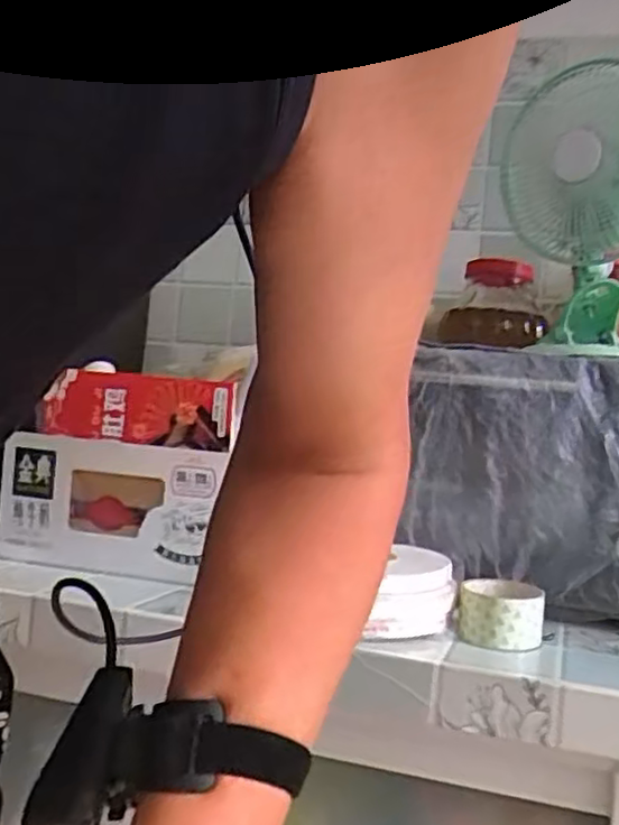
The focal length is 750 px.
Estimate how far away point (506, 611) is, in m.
0.686
